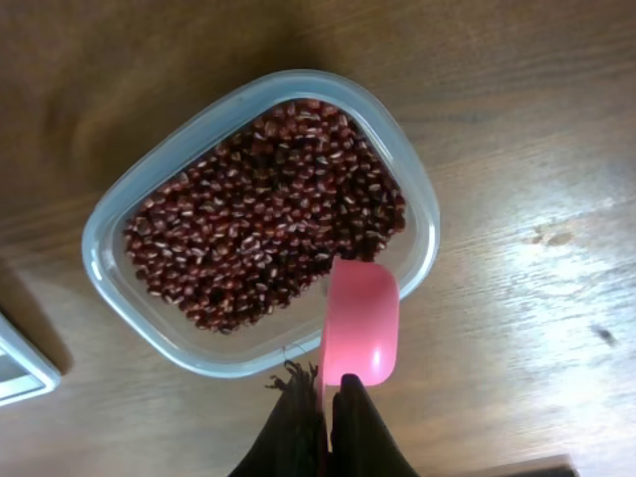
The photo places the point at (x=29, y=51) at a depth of 0.237 m.
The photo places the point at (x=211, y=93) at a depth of 0.239 m.
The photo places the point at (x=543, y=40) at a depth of 0.213 m.
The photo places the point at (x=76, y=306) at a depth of 0.315 m.
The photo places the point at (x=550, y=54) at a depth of 0.216 m.
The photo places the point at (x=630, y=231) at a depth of 0.255 m.
